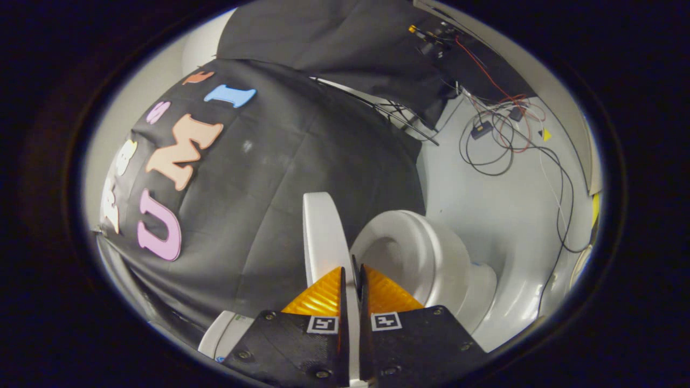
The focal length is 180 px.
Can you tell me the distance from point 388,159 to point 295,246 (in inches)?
23.82

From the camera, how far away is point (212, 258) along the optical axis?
0.493 meters

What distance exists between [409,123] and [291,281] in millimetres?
1177

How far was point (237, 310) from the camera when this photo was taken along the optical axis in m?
0.484

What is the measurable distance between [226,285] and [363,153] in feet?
2.873

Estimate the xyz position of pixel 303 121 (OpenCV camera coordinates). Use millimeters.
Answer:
(-199, -398, 681)

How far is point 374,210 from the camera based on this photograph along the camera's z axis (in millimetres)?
741

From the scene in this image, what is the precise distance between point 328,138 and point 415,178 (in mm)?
506

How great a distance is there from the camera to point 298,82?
27.90 inches

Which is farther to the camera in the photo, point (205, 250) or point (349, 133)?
point (349, 133)

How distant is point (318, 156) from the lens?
0.683 metres

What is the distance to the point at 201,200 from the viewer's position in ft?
1.677

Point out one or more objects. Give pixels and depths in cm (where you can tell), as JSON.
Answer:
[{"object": "black cloth booth wall", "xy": [281, 178], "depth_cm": 63.0}, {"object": "white toilet lid", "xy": [323, 232]}, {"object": "pale floor", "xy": [496, 215], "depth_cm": 40.4}]

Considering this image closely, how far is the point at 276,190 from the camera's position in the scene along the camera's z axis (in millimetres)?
619

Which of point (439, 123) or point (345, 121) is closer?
point (345, 121)

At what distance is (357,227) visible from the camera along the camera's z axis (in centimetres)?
70.8

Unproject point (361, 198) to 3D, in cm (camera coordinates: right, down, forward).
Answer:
(5.0, -1.2, 72.6)

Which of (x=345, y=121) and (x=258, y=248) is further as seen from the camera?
(x=345, y=121)
